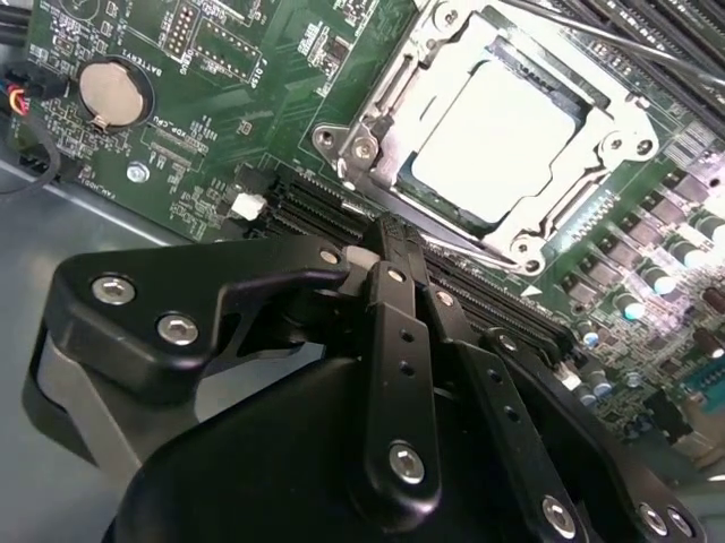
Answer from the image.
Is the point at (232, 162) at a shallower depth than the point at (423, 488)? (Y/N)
N.
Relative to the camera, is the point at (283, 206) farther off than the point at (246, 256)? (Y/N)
Y.
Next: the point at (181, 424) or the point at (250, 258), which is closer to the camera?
The point at (181, 424).
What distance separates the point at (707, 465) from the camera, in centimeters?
About 19.3cm.
